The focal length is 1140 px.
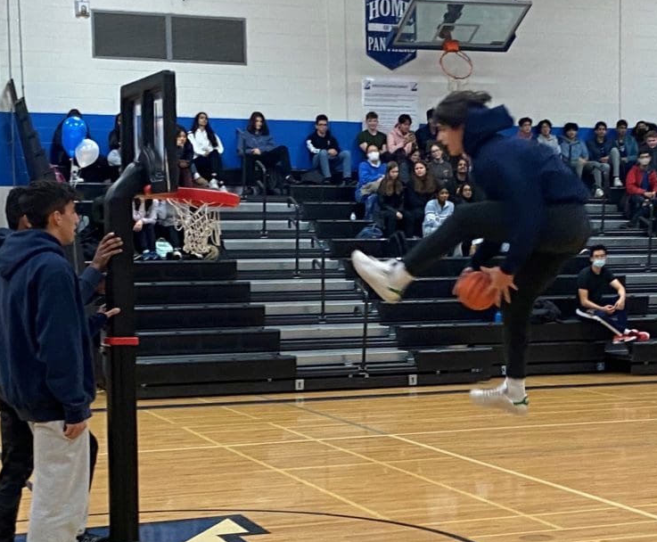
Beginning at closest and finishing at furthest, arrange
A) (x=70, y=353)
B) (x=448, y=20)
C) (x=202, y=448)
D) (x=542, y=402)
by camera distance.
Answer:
(x=70, y=353), (x=202, y=448), (x=542, y=402), (x=448, y=20)

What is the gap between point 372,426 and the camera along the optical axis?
35.6 feet

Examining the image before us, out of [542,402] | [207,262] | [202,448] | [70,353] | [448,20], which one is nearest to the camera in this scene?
[70,353]

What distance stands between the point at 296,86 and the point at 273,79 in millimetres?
449

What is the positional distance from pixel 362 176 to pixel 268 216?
5.50ft

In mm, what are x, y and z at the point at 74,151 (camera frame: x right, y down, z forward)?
(-3783, -1772, 16929)

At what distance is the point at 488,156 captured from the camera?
16.2 ft

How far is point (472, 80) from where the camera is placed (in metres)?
20.6

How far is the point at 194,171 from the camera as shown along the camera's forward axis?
17.1m

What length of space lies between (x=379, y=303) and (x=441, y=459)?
22.7ft

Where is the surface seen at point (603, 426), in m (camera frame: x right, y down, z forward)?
(2.59, 1.47, 10.80)

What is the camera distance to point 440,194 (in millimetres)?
16702

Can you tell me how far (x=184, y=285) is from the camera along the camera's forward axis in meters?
14.8

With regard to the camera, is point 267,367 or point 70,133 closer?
point 267,367

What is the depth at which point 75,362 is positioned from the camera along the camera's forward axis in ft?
15.7

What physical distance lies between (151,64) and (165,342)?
6414 millimetres

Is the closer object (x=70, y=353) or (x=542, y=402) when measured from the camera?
(x=70, y=353)

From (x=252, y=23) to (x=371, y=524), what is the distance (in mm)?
13732

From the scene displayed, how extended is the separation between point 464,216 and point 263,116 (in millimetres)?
14467

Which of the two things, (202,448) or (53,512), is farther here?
(202,448)

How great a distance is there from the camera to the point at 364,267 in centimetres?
532

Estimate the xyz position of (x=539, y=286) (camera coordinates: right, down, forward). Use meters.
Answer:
(1.01, 0.07, 5.46)

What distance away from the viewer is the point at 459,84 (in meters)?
20.7
